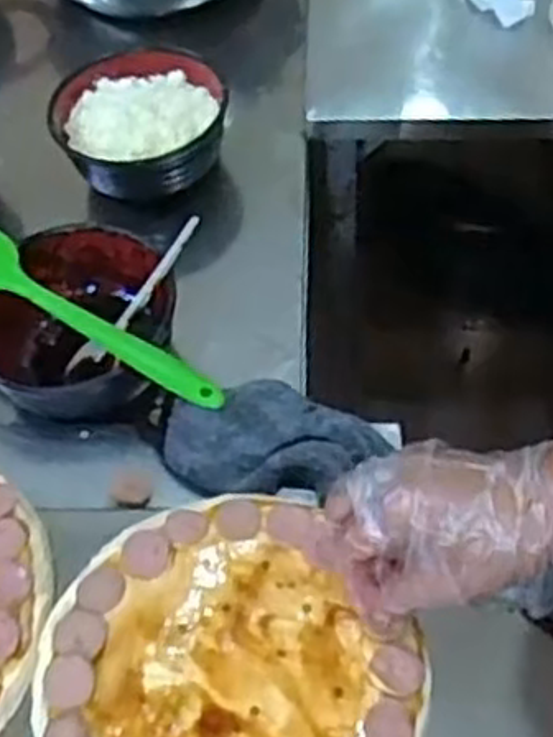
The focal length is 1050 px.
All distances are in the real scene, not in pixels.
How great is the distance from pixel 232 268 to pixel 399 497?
0.388m

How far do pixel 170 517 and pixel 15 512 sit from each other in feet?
0.298

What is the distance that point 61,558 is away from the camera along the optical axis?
647 mm

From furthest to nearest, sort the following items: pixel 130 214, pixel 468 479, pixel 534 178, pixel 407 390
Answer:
pixel 407 390, pixel 534 178, pixel 130 214, pixel 468 479

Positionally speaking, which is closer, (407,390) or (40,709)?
(40,709)

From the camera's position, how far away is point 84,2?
999 mm

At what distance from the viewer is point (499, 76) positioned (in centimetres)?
91.0

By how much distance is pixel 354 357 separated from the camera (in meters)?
1.519

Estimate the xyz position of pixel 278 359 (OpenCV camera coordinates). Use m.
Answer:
(0.002, -0.009, 0.804)

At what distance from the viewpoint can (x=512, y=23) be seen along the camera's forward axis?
3.085ft

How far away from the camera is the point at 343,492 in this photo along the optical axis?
0.561 m

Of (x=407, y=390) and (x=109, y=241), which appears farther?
(x=407, y=390)

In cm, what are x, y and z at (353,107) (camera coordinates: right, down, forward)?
(6.6, -22.4, 88.0)

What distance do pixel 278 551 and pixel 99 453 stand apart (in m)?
0.163

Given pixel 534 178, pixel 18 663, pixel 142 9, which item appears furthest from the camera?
pixel 534 178

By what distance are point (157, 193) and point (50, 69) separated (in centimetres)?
35.9

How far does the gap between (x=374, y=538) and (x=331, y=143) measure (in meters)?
0.493

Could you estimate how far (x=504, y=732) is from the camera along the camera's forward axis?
1.350m

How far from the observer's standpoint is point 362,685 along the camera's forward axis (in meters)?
0.557

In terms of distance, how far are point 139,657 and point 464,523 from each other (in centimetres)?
19.1

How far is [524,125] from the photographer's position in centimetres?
87.9

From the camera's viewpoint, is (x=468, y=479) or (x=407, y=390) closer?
(x=468, y=479)

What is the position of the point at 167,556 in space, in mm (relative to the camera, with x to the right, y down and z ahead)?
(-60, 103, 601)
